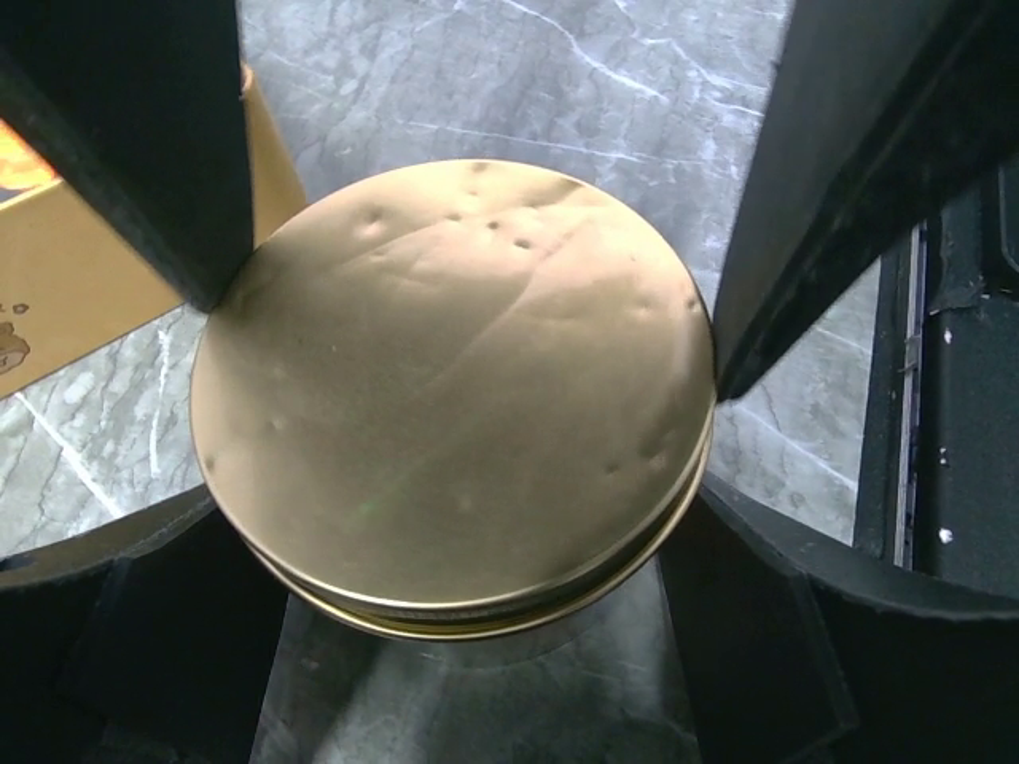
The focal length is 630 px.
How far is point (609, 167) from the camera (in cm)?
20.7
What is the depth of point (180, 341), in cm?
18.0
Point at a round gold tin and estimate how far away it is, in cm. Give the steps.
Pixel: (454, 390)
Edges: (191, 418), (712, 381)
Apparent span = sqrt((712 - 191)^2 + (418 - 381)^2) = 522 px
Actual span: about 7.6 cm
Depth = focal length * actual span / apparent span = 630 * 7.6 / 522 = 9.2 cm
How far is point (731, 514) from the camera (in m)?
0.100
